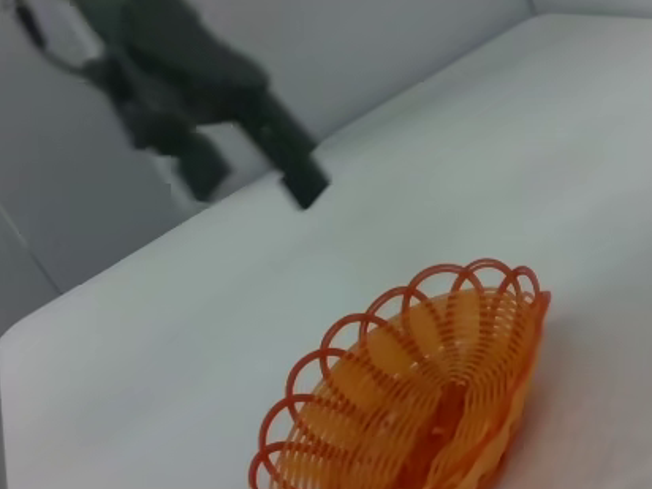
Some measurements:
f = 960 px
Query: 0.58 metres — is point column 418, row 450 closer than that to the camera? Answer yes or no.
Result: Yes
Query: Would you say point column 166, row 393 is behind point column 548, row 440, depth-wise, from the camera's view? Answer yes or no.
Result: Yes
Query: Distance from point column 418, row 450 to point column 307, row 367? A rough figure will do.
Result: That's roughly 0.14 metres.
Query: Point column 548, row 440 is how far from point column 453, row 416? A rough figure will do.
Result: They're about 0.05 metres apart.
